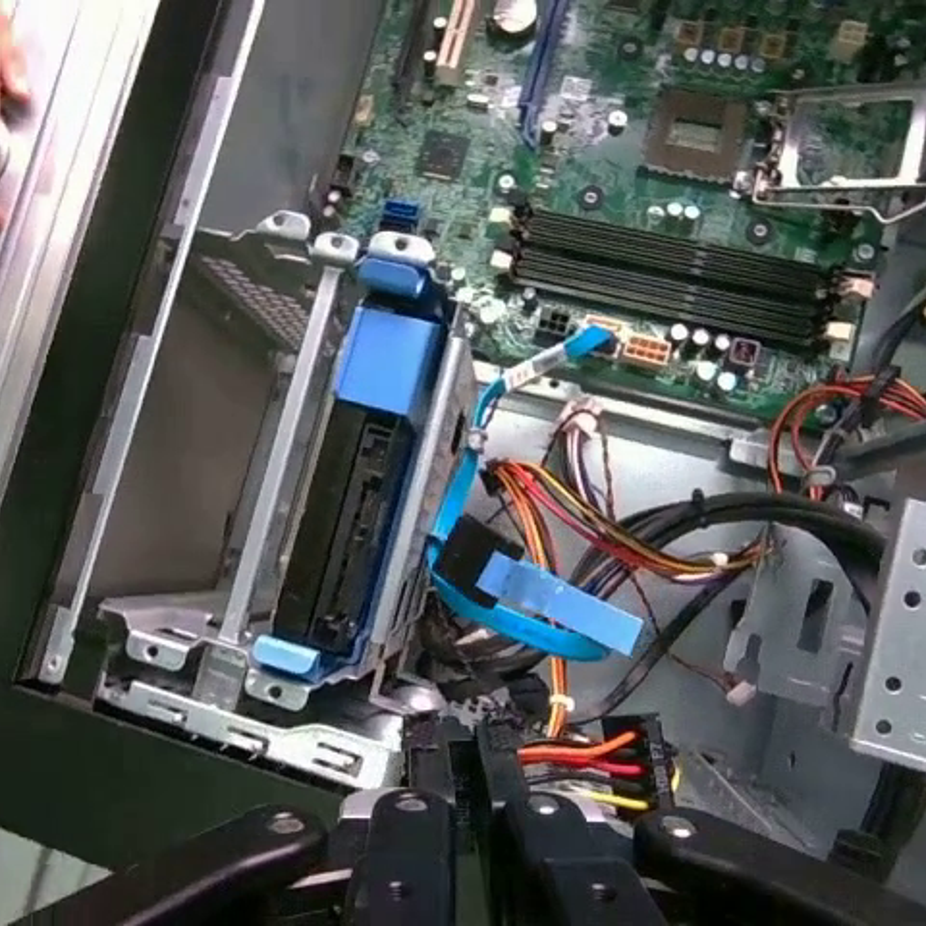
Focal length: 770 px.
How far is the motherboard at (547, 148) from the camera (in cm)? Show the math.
Physical size ≈ 24.3 cm
Endpoints: (357, 108), (883, 221)
Size in pixels = sqrt((883 - 357)^2 + (221 - 108)^2) = 538 px
Distance = focal length * physical size / size in pixels = 770 * 24.3 / 538 = 34.8 cm
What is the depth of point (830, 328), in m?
0.309
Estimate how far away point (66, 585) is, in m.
0.203
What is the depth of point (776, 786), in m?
0.298
